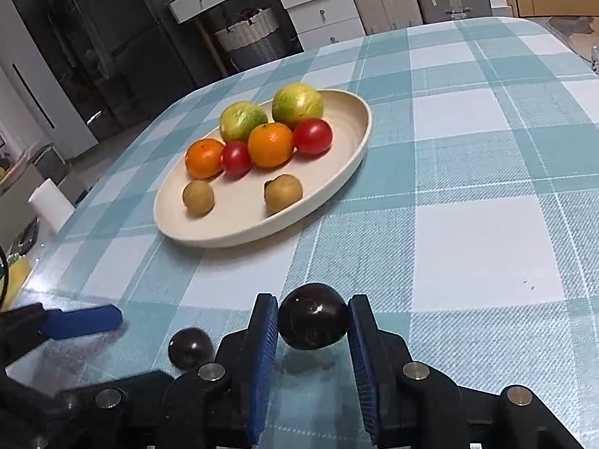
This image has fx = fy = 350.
Suppose a leash fixed at the camera lets a toy go as far as the white paper roll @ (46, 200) at most. Could the toy get to the red tomato @ (311, 134)?
yes
Which direction, as seen by the camera, would carry the red tomato @ (311, 134) away from the white paper roll rather than toward it: right or left?
right
From the camera's view, which side of the red tomato @ (311, 134) faces away from the white paper roll, right or left, so a sideways reach there won't hit the white paper roll?
right
Would turning the camera right reduce the error in centring the teal checked cloth @ (514, 225)?
yes
Would a student be correct in claiming the camera is closer to the red tomato @ (311, 134) than to the white paper roll?
yes
